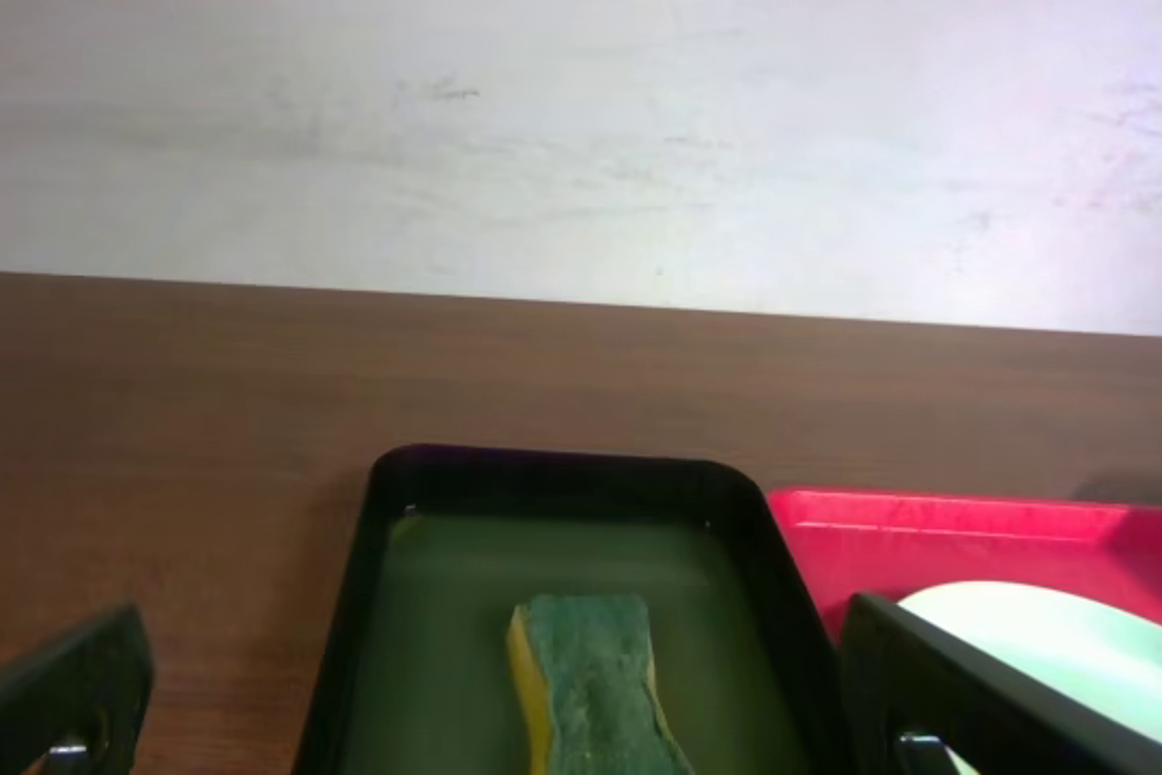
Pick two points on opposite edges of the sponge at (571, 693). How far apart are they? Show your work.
Real size ≈ 5.0 cm
Opposite edges: (520, 704), (653, 677)
Size in the image = √((653 − 520)² + (704 − 677)²) = 136 px
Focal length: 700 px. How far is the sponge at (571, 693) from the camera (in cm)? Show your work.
Distance from the camera = focal length × real size ÷ size in the image = 700 × 5.0 ÷ 136 = 25.7 cm
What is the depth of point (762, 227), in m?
0.588
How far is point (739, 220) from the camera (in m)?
0.584
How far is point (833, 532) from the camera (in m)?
0.372
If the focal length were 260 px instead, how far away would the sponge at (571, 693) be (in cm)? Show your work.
Distance from the camera = focal length × real size ÷ size in the image = 260 × 5.0 ÷ 136 = 9.6 cm
